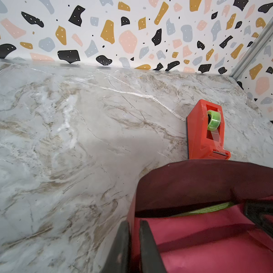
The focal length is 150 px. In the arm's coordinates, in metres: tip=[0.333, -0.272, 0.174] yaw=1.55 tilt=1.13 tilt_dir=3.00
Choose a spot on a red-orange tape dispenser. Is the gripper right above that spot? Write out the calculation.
Red-orange tape dispenser: at (207, 132)
Spot straight below the gripper: (106, 253)
Offset right in the picture: about 0.191 m
Offset up in the picture: about 0.199 m
Picture right, in the arm's axes = (cos(yaw), sin(yaw)) = (cos(1.55), sin(1.55)) = (0.021, 1.000)
Picture up, in the arm's axes = (-sin(yaw), cos(yaw)) = (-1.000, 0.021)
Move = offset right * picture right + offset up * picture up = 0.191 * (0.021, 1.000) + 0.199 * (-1.000, 0.021) = (-0.195, 0.195) m
Target = tip + move = (0.333, -0.272) + (-0.195, 0.195) = (0.138, -0.077) m
Length of the move = sqrt((-0.195)^2 + 0.195^2) = 0.276 m
Lined up (within 0.02 m)? 0.276 >= 0.02, so no
